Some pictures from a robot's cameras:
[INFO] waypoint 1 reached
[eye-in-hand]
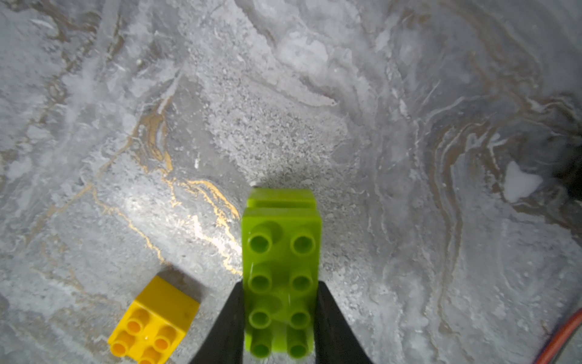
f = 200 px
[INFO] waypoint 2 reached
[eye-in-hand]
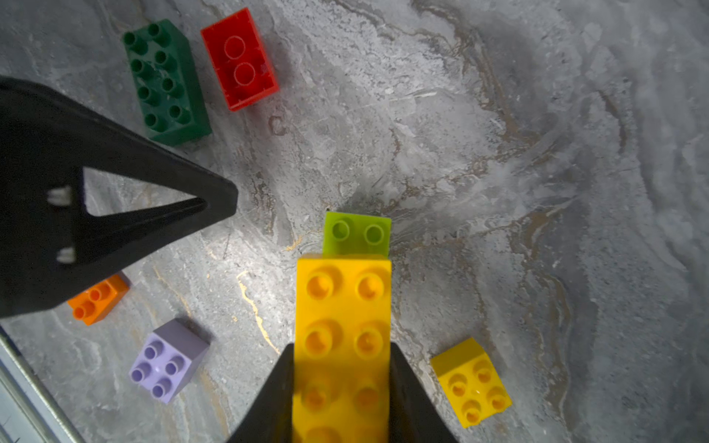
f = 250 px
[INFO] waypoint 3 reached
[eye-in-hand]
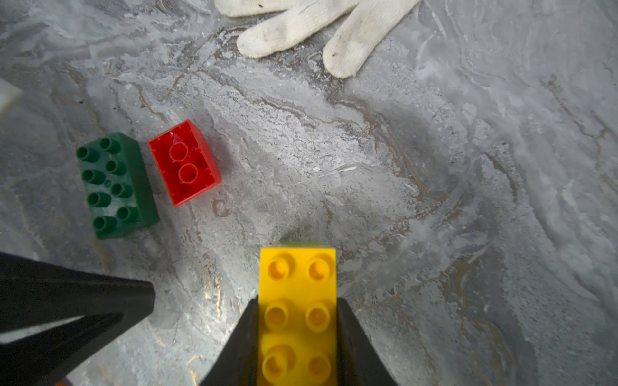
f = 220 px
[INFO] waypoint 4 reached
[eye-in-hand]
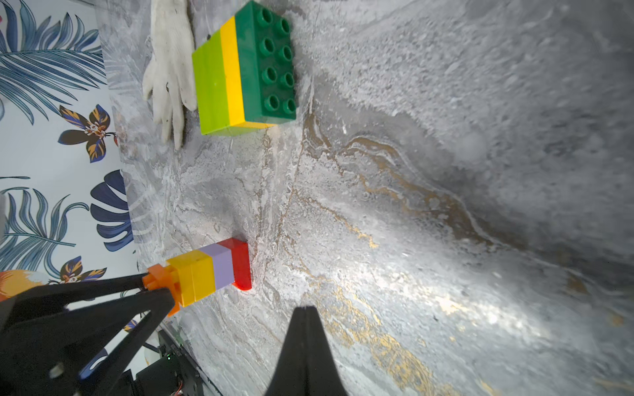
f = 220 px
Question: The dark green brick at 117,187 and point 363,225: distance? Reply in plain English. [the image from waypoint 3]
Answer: Straight-line distance, the dark green brick at 117,187 to point 363,225: 162 millimetres.

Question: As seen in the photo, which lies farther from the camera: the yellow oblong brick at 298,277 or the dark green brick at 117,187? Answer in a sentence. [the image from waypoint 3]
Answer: Out of the yellow oblong brick at 298,277 and the dark green brick at 117,187, the one further from the camera is the dark green brick.

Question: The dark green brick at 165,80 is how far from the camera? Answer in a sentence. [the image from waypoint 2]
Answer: Measured from the camera, the dark green brick at 165,80 is 149 millimetres away.

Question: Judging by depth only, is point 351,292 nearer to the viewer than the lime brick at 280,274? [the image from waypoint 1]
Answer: No

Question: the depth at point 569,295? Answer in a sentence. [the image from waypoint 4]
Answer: The distance from the camera to point 569,295 is 87 millimetres.

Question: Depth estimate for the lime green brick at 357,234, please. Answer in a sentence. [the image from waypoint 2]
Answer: The z-distance from the camera to the lime green brick at 357,234 is 118 millimetres.

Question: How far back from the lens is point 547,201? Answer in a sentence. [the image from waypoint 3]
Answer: The distance from the camera to point 547,201 is 154 millimetres.

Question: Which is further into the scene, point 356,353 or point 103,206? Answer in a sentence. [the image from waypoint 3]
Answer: Between point 356,353 and point 103,206, the more distant from the lens is point 103,206.

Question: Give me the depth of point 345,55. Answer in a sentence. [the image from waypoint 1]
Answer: Point 345,55 appears at a camera distance of 99 millimetres.

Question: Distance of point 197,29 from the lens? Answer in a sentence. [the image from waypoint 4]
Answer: From where the picture was taken, point 197,29 is about 241 millimetres away.

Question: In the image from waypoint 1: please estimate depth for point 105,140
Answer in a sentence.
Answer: Seen from the camera, point 105,140 lies at a depth of 105 millimetres.

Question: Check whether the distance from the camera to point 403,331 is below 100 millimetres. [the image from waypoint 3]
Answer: No

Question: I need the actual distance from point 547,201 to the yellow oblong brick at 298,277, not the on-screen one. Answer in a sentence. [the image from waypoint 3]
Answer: The real-world distance between point 547,201 and the yellow oblong brick at 298,277 is approximately 192 millimetres.

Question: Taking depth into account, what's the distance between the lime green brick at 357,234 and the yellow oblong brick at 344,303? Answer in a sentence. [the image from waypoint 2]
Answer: The lime green brick at 357,234 and the yellow oblong brick at 344,303 sit about 41 millimetres from each other.

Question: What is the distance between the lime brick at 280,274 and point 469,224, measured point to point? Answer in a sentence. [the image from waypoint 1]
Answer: The lime brick at 280,274 and point 469,224 are 114 millimetres apart.

